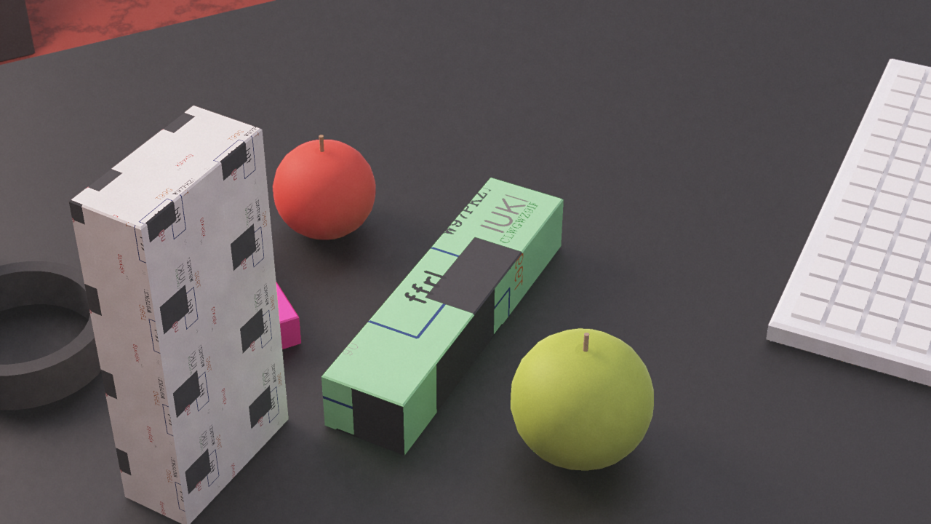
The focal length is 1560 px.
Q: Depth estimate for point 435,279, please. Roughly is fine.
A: 836 mm
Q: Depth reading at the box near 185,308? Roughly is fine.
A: 682 mm
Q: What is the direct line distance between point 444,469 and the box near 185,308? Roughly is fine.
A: 168 mm
